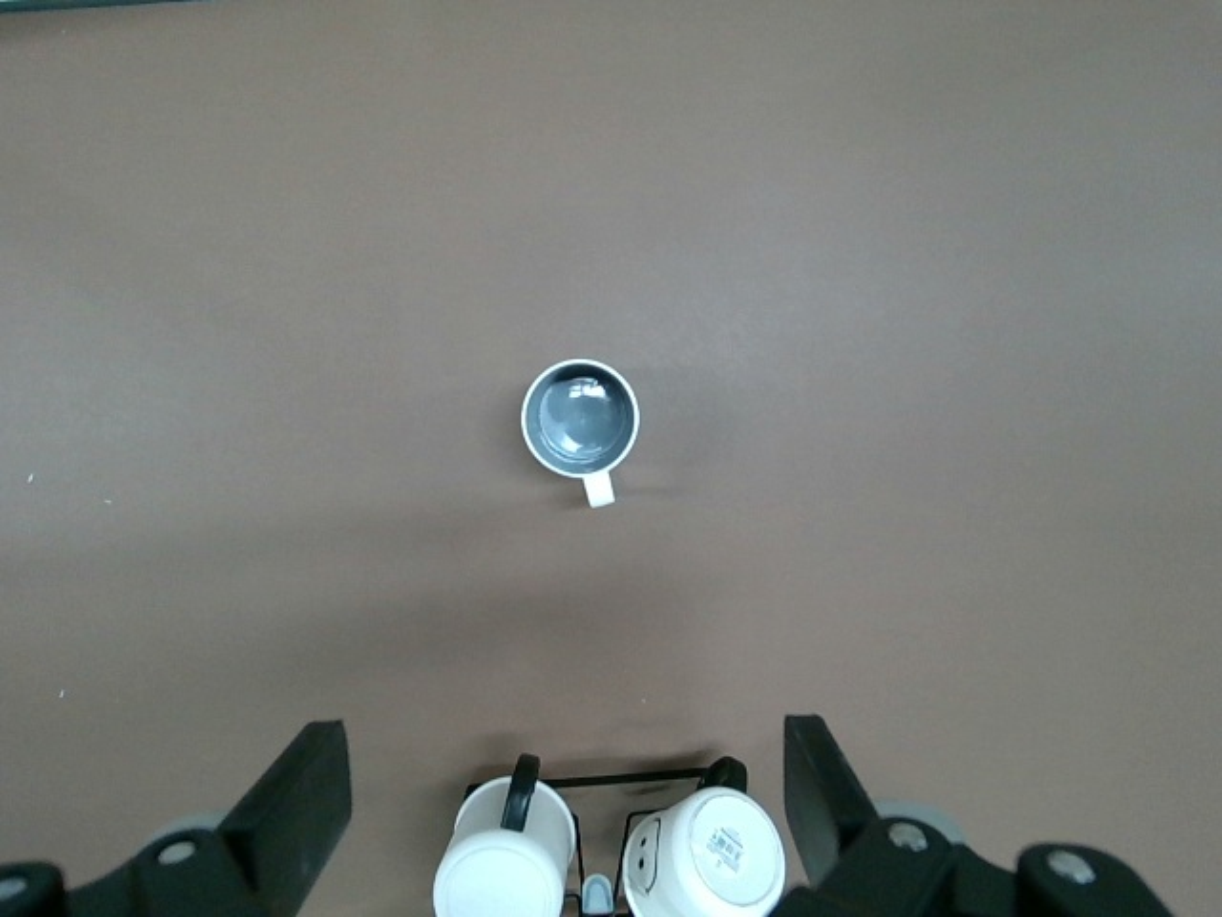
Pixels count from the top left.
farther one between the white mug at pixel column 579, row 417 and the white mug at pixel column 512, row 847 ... the white mug at pixel column 579, row 417
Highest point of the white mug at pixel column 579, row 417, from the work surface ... 4.0 centimeters
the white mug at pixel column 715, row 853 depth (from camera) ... 48.7 centimeters
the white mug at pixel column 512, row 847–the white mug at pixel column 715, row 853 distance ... 13.4 centimeters
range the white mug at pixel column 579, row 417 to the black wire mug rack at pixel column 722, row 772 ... 30.7 centimeters
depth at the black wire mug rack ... 58.8 centimeters
